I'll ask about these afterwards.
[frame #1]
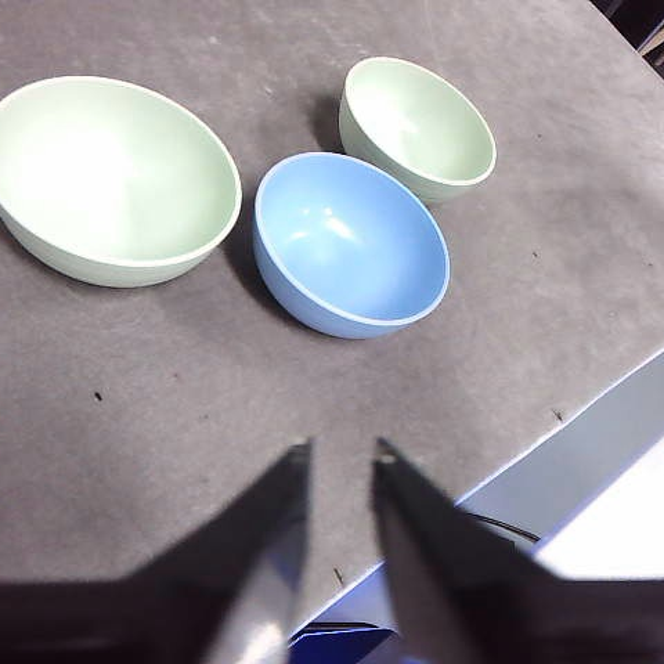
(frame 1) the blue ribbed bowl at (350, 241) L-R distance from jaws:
Right by 6 mm
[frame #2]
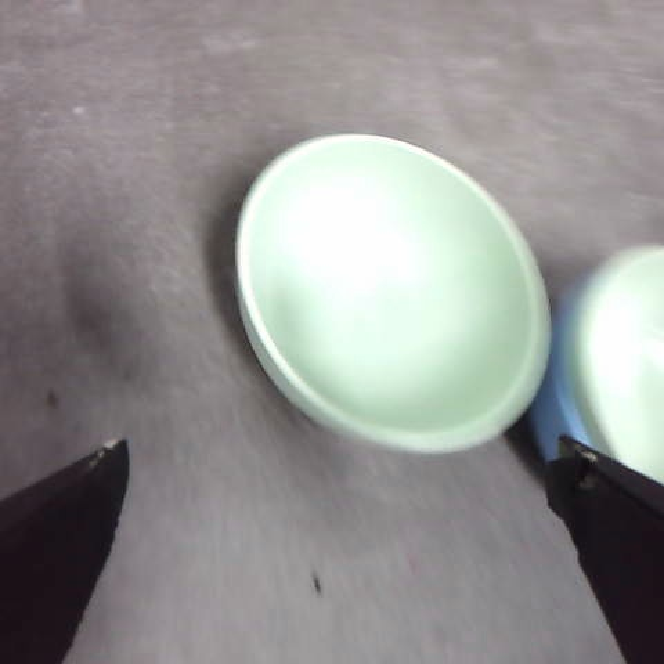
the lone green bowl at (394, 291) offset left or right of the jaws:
Right by 26 mm
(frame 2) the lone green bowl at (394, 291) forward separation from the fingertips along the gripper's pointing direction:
182 mm
